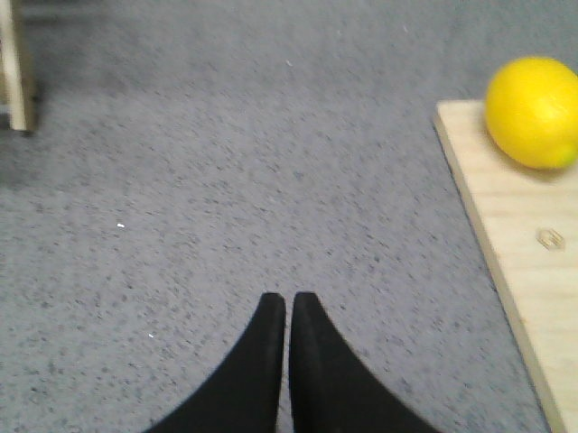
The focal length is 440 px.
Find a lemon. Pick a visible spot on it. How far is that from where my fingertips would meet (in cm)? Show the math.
Where the fingertips would meet: at (287, 324), depth ≈ 11.6 cm
Lemon: at (533, 92), depth ≈ 30.1 cm
Forward = object depth - fingertip depth = 30.1 - 11.6 = 18.5 cm
Right of the fingertips ≈ 16.4 cm
Down from the fingertips ≈ -10.4 cm
Total distance = √(forward² + right² + down²) = √(18.5² + 16.4² + (-10.4)²) = 26.8 cm
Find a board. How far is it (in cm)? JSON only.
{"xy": [520, 207], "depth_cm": 31.3}
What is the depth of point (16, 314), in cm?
28.2
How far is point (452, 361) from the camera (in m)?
0.263
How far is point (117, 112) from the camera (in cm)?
40.1
